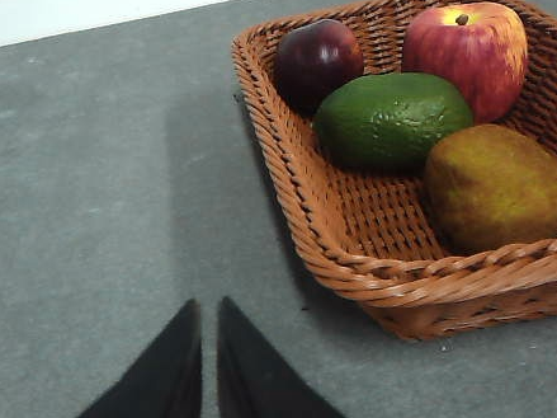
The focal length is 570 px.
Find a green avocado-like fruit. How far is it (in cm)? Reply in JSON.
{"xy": [392, 118], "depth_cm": 30.7}
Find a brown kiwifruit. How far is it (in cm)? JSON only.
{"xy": [500, 188], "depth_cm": 24.6}
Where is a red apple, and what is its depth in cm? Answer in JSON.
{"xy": [466, 50], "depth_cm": 32.7}
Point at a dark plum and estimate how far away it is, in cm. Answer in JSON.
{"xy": [315, 60], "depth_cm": 38.0}
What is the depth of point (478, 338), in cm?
24.7
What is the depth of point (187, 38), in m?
0.625
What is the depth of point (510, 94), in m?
0.339
